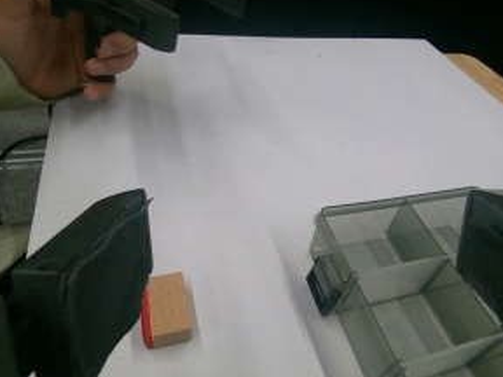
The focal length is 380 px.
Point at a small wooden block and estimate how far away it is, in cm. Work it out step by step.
Location: (165, 311)
Edges: (159, 277), (169, 344)
Apparent size = √((169 - 159)² + (344 - 277)²) = 68 px
Real size ≈ 3.6 cm
Distance = focal length · real size / apparent size = 380 · 3.6 / 68 = 20.1 cm
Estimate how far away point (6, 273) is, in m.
0.27
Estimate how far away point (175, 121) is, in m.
0.34
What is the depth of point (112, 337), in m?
0.07
